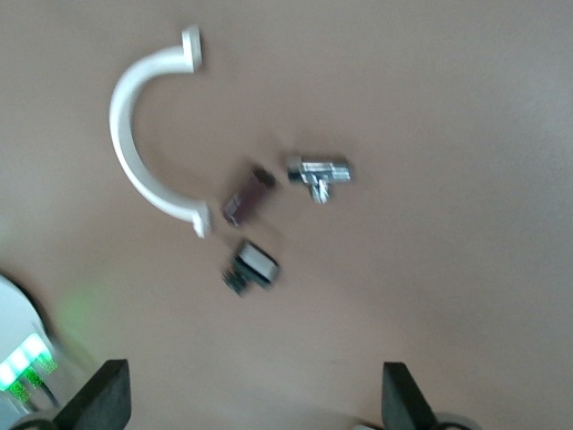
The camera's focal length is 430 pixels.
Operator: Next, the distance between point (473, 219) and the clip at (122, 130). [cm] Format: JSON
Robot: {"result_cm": 35.9}
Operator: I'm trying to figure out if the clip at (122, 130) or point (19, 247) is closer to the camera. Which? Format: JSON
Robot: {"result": "clip at (122, 130)"}
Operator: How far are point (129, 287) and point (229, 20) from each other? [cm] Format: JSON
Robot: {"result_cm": 35.3}
